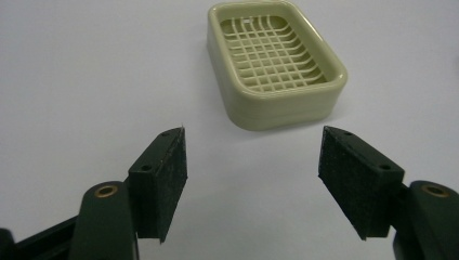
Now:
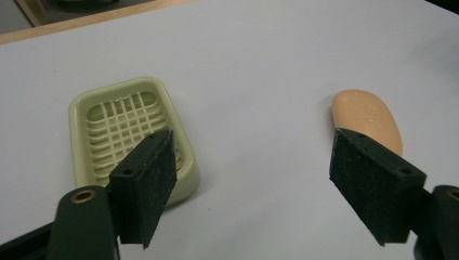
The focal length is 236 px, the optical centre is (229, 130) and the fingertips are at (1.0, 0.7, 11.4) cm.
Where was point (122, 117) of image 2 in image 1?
[254, 36]
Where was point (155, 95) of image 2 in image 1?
[285, 20]
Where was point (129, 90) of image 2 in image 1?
[260, 10]
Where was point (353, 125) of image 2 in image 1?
out of view
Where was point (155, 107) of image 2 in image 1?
[285, 31]
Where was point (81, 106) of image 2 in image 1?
[218, 17]
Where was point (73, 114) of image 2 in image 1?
[214, 22]
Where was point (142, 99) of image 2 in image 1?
[270, 22]
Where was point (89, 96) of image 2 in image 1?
[224, 9]
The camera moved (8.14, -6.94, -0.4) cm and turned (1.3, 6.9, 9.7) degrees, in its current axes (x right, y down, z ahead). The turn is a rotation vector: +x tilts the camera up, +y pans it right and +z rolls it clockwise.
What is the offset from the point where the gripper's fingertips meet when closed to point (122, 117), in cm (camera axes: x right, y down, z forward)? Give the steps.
In image 1: (254, 36)
Lens distortion: small
Without the rotation = (254, 36) rotated by (-1.3, -6.9, -9.7) degrees = (210, 42)
Shift in x = 210 - 122 = 88 px
Pixels from centre = 210 - 229 = -19 px
Depth = (focal length * move right - pixels from centre * move ahead) / shift = (236 * 8.14 - (-19) * (-0.4)) / 88 = (1921.04 - 7.6) / 88 = 1913.44 / 88 = 21.7 cm
Right of the camera = (x - centre x) * depth / focal length = (122 - 229) * 21.7 / 236 = -9.8 cm
Down from the camera = (y - centre y) * depth / focal length = (117 - 130) * 21.7 / 236 = -1.2 cm
Offset = (right, down, depth) - fingertips = (-9.8, -1.2, 21.7) - (1.0, 0.7, 11.4) = (-10.8, -1.9, 10.3) cm
Between the fingers? no
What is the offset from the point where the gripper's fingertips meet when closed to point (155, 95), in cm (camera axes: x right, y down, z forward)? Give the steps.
In image 1: (285, 20)
Lens distortion: small
Without the rotation = (285, 20) rotated by (-1.3, -6.9, -9.7) degrees = (237, 23)
Shift in x = 237 - 155 = 82 px
Pixels from centre = 237 - 229 = 8 px
Depth = (focal length * move right - pixels from centre * move ahead) / shift = (236 * 8.14 - 8 * (-0.4)) / 82 = (1921.04 - (-3.2)) / 82 = 1924.24 / 82 = 23.5 cm
Right of the camera = (x - centre x) * depth / focal length = (155 - 229) * 23.5 / 236 = -7.4 cm
Down from the camera = (y - centre y) * depth / focal length = (95 - 130) * 23.5 / 236 = -3.5 cm
Offset = (right, down, depth) - fingertips = (-7.4, -3.5, 23.5) - (1.0, 0.7, 11.4) = (-8.4, -4.2, 12.1) cm
Between the fingers? no
